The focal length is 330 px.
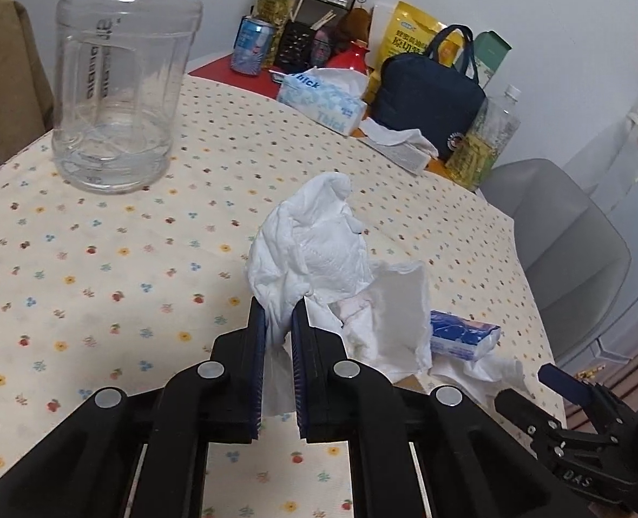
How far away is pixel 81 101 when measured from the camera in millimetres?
181

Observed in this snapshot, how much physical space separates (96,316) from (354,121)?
458 millimetres

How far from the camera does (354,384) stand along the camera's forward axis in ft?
0.254

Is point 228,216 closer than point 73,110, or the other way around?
point 73,110

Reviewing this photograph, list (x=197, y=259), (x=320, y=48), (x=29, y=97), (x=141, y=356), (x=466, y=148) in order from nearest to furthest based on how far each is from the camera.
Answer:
(x=141, y=356) < (x=197, y=259) < (x=29, y=97) < (x=466, y=148) < (x=320, y=48)

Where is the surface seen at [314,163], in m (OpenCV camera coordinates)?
(-0.005, -0.123, 0.419)

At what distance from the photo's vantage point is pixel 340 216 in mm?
147

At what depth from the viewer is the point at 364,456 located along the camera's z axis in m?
0.056

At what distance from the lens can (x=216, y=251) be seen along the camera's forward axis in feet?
0.832

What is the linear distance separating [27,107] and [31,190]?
8.11 inches

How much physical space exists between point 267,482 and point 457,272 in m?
0.320

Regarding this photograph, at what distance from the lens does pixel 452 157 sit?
2.051 ft

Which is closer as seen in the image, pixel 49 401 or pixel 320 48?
pixel 49 401

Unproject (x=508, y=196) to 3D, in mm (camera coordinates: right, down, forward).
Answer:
(476, -141, 722)

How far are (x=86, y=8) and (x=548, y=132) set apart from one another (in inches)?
49.78

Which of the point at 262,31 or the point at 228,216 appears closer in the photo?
the point at 228,216

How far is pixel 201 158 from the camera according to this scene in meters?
0.327

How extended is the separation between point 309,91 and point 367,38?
1.432 feet

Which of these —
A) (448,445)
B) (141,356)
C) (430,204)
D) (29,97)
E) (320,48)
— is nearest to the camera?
(448,445)

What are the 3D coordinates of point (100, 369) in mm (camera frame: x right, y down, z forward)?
(-122, 68, 155)

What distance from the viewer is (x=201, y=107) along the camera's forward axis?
408 mm

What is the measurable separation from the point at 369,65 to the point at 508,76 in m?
0.481

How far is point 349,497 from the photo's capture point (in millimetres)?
166
